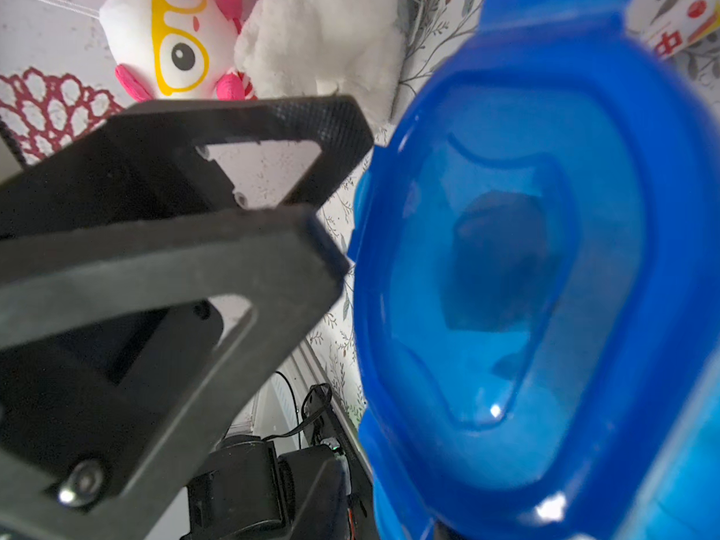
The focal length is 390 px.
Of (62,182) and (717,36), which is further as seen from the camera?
(717,36)

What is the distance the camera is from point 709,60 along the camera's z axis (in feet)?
0.512

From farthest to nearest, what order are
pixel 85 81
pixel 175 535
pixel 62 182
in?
1. pixel 85 81
2. pixel 175 535
3. pixel 62 182

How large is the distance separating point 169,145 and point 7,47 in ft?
1.459

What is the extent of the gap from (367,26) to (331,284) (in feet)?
1.015

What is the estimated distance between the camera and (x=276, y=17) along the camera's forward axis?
29.8 centimetres

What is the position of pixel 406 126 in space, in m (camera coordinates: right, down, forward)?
(0.012, -0.033, 0.095)

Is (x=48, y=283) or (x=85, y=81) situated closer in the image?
(x=48, y=283)

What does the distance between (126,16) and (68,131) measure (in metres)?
0.169

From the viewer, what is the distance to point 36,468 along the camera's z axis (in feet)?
0.232

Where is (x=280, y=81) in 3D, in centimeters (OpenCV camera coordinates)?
(-6.1, -13.7, 30.4)

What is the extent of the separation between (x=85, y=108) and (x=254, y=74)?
0.271 m

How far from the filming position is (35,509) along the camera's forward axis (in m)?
0.074

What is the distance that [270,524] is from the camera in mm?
352

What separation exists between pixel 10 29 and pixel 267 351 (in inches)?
20.66

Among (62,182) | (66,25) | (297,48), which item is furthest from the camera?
(66,25)

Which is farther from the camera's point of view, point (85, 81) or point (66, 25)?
point (85, 81)

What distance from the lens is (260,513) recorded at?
13.69 inches

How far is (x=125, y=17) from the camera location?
363 mm

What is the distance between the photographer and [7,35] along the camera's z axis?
40.4 cm

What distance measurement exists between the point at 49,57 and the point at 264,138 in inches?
18.09

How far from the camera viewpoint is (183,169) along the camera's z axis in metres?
0.128

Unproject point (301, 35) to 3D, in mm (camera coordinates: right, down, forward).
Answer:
(-45, -170, 302)
